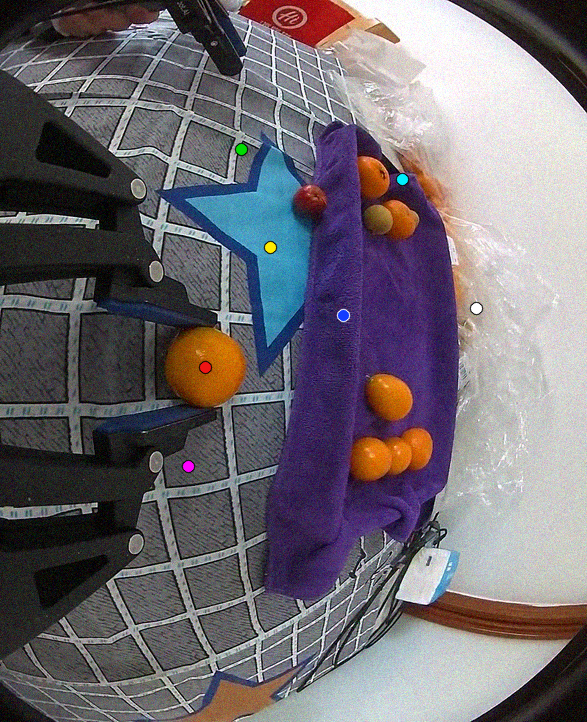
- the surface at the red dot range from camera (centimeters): 10.1
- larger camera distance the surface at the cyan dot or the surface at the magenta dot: surface at the cyan dot
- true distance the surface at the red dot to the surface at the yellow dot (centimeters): 9.5
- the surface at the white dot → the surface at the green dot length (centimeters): 36.8
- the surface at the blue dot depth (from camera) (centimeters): 14.7
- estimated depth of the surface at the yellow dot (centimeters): 15.8
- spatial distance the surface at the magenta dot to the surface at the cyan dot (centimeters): 31.6
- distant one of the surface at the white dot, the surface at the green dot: surface at the white dot
